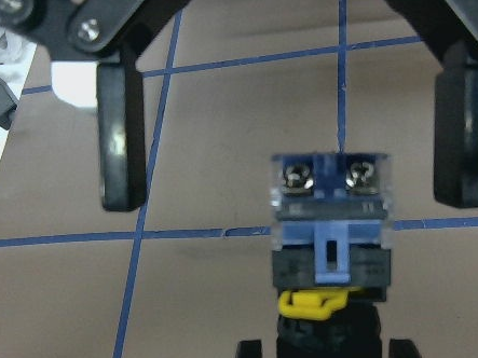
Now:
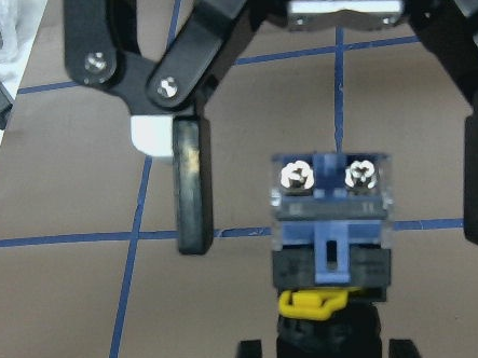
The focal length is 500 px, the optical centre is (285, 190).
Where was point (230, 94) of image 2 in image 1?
[233, 94]
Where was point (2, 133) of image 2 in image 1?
[7, 133]
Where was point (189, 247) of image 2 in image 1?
moved
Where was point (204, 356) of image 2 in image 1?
[207, 355]
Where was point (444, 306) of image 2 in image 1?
[446, 305]
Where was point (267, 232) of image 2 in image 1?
[267, 232]
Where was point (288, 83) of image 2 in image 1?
[291, 83]
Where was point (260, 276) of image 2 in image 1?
[263, 275]
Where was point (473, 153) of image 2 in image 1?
moved
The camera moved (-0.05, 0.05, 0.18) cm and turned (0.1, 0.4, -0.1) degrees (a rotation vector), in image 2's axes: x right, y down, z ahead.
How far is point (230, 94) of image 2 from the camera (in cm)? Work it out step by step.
Same point in image 1: (233, 94)
Lens distortion: small
Without the rotation = (233, 94) rotated by (-0.1, -0.4, 0.1) degrees = (230, 95)
Shift in y = 95 - 94 = 1 px, too small to triangulate
Depth: about 63.7 cm
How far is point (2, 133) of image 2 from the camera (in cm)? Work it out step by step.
Same point in image 1: (7, 133)
Lens distortion: small
Without the rotation = (7, 133) rotated by (-0.1, -0.4, 0.1) degrees = (3, 133)
Shift in x = 3 - 2 = 1 px, too small to triangulate
Depth: about 74.4 cm
